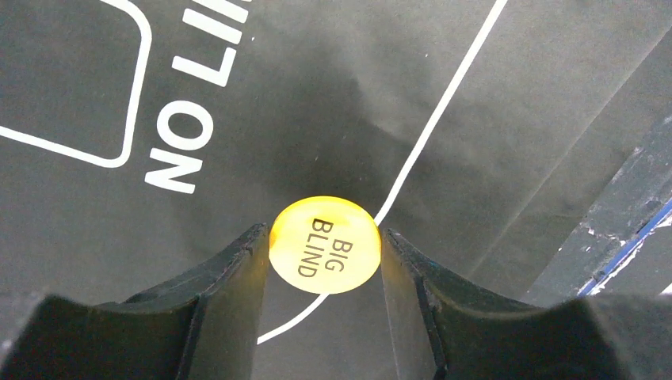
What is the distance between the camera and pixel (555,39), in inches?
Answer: approx. 5.9 inches
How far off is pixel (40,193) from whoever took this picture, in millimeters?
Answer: approx. 157 millimeters
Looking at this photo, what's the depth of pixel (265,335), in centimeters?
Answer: approx. 21.7 centimeters
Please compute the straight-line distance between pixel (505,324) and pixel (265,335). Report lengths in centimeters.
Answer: approx. 19.8 centimeters
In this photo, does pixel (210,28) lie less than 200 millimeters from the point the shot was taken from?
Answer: yes
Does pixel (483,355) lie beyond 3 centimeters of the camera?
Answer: yes
